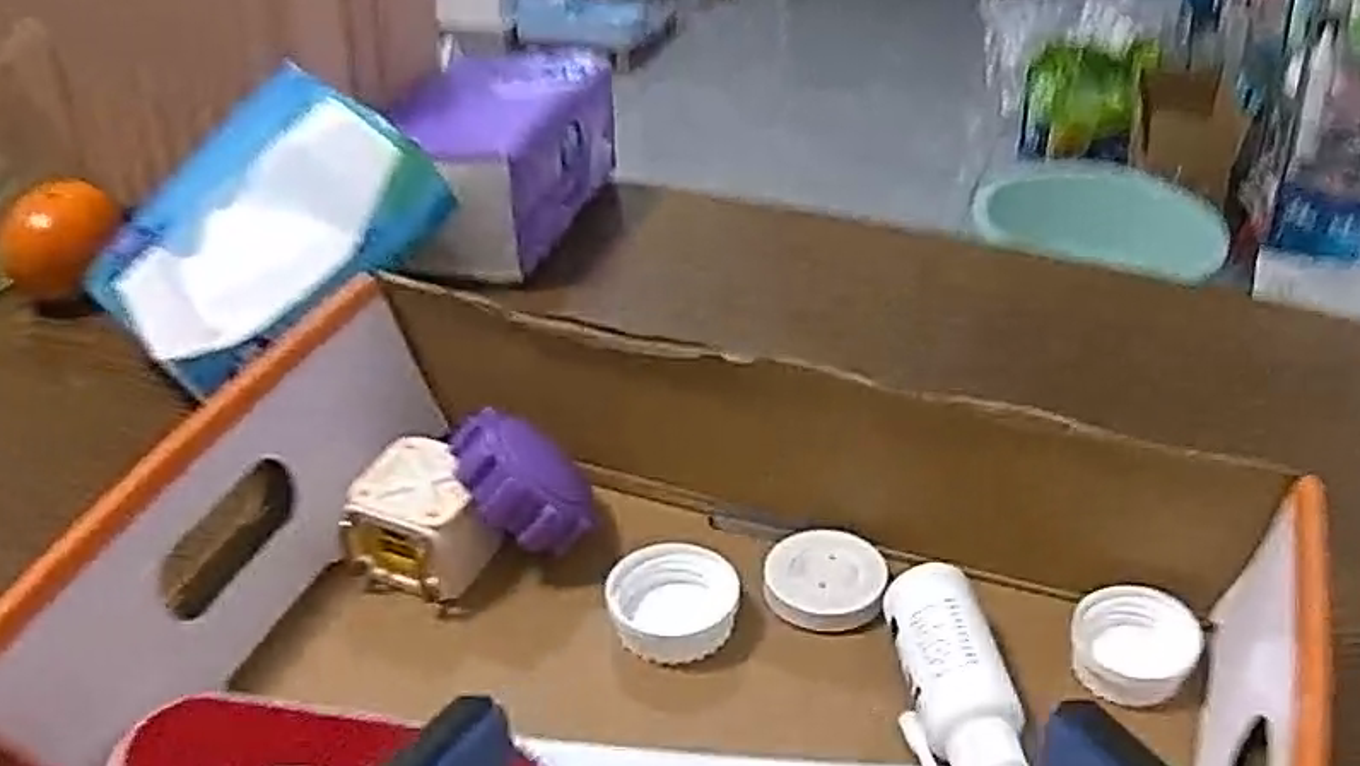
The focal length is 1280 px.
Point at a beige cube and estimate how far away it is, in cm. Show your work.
Location: (414, 517)
Endpoints: (366, 470), (476, 580)
Size in the image = √((476 - 366)² + (580 - 470)²) = 156 px
Physical size ≈ 5.1 cm
Depth = focal length · physical size / size in the image = 1280 · 5.1 / 156 = 41.8 cm
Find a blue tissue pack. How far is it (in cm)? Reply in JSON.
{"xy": [274, 226], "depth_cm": 46.1}
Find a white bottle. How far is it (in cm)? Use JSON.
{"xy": [957, 654], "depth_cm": 35.6}
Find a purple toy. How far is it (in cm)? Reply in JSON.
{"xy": [525, 503], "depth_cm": 39.5}
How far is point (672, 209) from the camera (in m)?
0.642
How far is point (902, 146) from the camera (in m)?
2.654
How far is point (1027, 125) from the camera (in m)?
2.538
